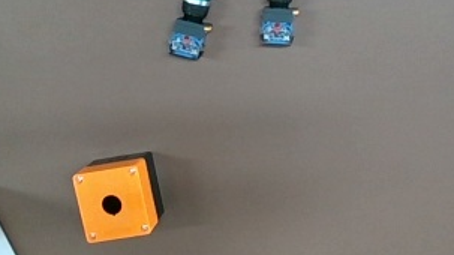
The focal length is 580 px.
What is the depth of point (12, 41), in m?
0.659
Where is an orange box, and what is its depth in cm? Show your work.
Pixel: (117, 189)
Opposite edges: (78, 206), (157, 190)
Span in the image = sqrt((157 - 78)^2 + (206 - 190)^2) = 81 px
True span ≈ 8.4 cm
Distance from the camera = focal length * true span / span in the image = 580 * 8.4 / 81 = 60.1 cm
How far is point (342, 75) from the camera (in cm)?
66.1
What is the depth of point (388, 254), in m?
0.692
